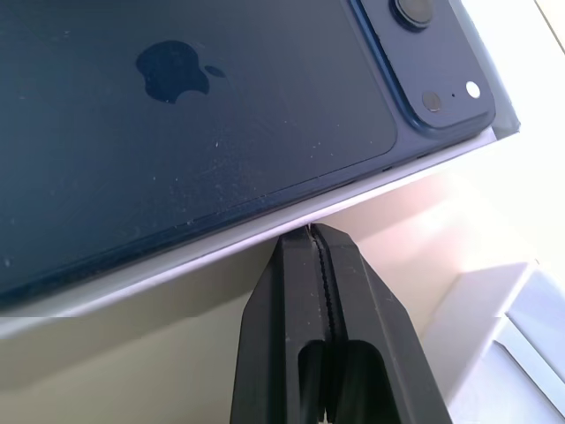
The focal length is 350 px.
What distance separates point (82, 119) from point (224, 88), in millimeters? About 31 mm.
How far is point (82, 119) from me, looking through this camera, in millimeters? Somewhere near 71 mm.
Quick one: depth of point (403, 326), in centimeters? Point (403, 326) sits about 6.4 cm away.
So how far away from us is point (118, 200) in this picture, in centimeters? Its depth is about 7.0 cm.
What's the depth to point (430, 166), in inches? 4.1 in.
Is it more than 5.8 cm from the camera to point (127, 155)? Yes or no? yes
